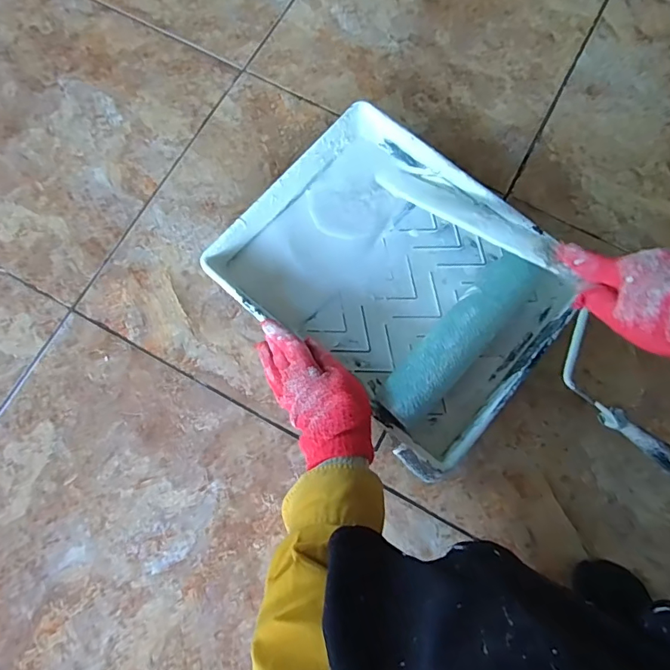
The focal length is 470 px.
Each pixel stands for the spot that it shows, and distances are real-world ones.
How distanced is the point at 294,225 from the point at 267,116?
0.595 ft

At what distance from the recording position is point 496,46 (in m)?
0.67

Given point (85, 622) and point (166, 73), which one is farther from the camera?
point (166, 73)

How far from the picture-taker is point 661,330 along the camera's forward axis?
0.35m

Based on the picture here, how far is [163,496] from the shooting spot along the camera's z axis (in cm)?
52.7

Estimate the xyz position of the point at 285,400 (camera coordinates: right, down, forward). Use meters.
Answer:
(-0.051, 0.067, 0.481)

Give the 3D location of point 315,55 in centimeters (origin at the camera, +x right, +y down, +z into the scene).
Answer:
(-2.7, -39.5, 66.7)

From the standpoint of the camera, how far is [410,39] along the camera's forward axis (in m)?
0.67

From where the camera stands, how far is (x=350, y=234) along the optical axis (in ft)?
1.89

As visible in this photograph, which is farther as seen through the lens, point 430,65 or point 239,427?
point 430,65

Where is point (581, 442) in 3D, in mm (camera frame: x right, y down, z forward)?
(284, 124, 544)

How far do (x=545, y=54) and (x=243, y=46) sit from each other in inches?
16.84

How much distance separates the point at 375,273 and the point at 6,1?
2.243ft

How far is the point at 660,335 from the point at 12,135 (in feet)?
2.58

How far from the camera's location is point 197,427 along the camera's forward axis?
21.44 inches

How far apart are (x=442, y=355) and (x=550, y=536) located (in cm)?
24.3

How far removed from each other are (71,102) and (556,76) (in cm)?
67.6

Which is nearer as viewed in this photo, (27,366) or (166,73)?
(27,366)

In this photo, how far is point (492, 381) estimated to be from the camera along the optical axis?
0.53 meters

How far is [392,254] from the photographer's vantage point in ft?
1.87

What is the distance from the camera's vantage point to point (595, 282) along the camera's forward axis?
0.41 meters

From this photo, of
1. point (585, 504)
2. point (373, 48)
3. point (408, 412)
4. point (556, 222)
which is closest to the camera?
point (408, 412)

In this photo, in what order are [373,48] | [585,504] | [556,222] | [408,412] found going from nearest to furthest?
[408,412], [585,504], [556,222], [373,48]
